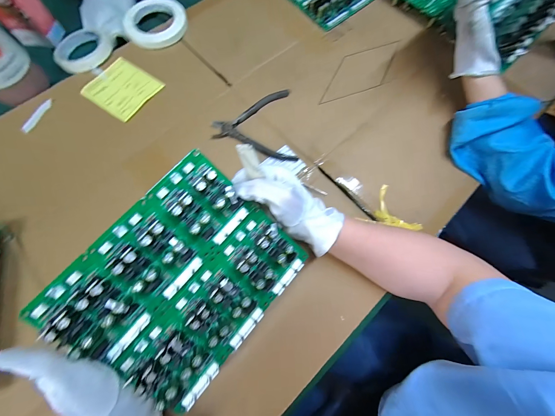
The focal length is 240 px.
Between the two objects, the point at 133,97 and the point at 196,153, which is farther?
the point at 133,97

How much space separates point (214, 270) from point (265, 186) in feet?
0.347

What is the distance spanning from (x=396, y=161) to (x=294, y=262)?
242 millimetres

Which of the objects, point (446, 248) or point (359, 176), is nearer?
point (446, 248)

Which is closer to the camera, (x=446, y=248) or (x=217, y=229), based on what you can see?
(x=217, y=229)

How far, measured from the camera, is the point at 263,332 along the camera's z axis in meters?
0.318

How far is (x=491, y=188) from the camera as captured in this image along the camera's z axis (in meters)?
0.378

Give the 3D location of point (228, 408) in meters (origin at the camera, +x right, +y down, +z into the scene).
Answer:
(-0.058, 0.239, 0.283)

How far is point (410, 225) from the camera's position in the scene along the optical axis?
35.9cm

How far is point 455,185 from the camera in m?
0.374

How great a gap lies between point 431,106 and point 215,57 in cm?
40.2

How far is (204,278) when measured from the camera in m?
0.249

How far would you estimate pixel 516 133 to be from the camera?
348mm

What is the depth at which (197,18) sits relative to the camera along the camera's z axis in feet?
1.523

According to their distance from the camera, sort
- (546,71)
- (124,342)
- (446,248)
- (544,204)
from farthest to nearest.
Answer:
1. (546,71)
2. (544,204)
3. (446,248)
4. (124,342)

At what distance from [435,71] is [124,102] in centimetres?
57.0

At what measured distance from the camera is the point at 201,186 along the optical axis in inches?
9.15

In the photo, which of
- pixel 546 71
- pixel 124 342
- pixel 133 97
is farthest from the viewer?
pixel 546 71

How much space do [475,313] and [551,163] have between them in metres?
0.251

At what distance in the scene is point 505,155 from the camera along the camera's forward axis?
1.146 feet

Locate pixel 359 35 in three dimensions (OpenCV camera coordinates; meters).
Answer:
(0.162, -0.342, 0.471)

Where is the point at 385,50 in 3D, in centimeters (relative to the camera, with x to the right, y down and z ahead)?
(21.1, -30.8, 46.4)

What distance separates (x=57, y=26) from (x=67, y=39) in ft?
0.129
